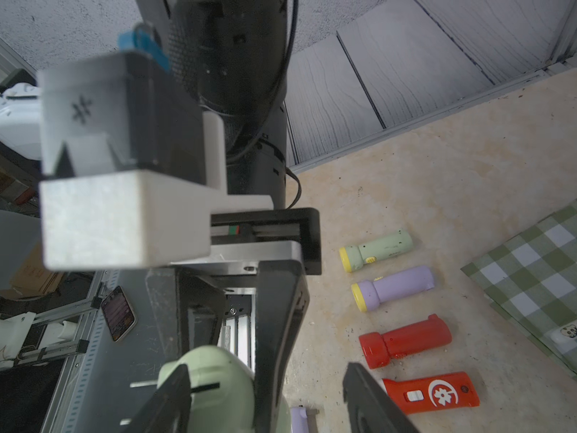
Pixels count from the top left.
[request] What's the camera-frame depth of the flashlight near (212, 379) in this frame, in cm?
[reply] about 9.1 cm
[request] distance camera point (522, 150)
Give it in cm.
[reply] about 47.4 cm
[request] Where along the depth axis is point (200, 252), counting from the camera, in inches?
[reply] about 2.5 in
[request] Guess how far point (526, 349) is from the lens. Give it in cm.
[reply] about 33.3 cm
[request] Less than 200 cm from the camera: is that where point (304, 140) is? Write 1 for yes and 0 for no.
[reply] 1
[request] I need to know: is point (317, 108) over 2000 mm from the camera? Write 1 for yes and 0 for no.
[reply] 0
